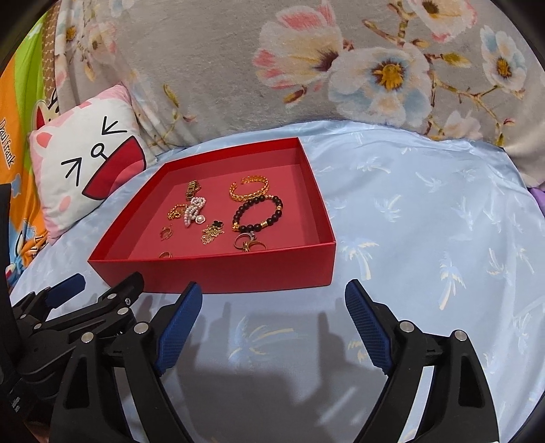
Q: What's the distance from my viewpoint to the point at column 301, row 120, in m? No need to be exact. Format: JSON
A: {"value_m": 0.41}
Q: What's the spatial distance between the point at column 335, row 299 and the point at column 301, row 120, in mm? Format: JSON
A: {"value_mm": 382}
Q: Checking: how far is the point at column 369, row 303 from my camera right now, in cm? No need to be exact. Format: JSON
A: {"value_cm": 9}
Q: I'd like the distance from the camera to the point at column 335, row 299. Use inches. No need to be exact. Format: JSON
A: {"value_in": 6}
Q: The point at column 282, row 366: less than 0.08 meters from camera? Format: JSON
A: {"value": false}
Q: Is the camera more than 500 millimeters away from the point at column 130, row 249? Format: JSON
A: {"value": false}
